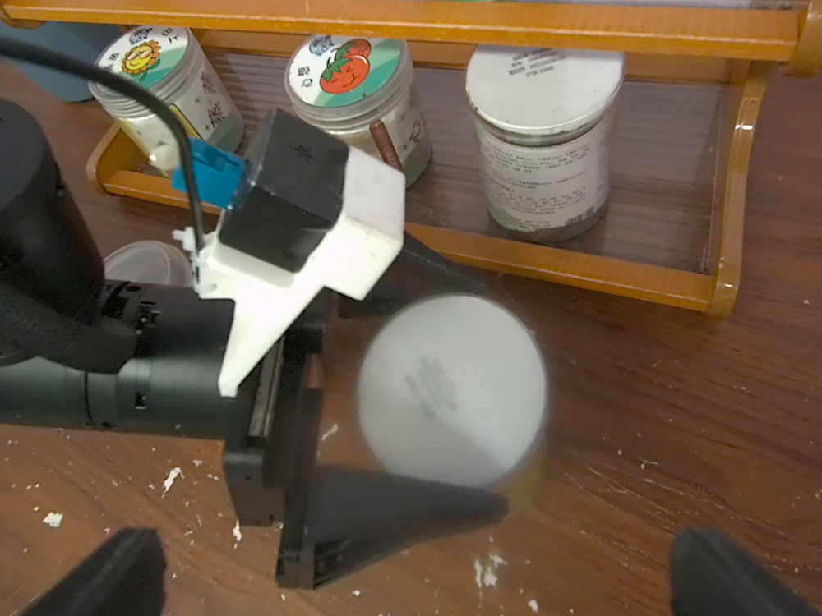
- Determine if the end effector, advanced 5.2 cm along its pointing direction, would still be short of the white-lidded jar.
- yes
- Is the gripper more to the left than the white-lidded jar is?
- yes
